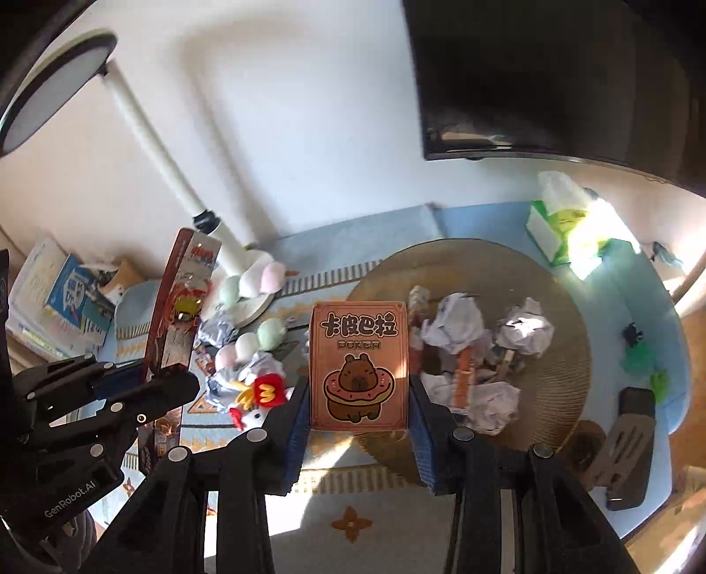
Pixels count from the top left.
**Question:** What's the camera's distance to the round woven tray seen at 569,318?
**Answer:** 22 centimeters

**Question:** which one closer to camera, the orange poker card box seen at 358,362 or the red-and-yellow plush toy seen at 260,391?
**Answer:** the orange poker card box

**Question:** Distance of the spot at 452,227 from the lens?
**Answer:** 41 centimeters

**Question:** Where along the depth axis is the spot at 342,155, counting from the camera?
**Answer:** 35 centimeters

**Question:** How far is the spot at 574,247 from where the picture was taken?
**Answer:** 30 centimeters

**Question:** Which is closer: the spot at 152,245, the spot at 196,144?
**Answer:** the spot at 196,144

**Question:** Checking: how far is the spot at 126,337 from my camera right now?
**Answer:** 45 centimeters

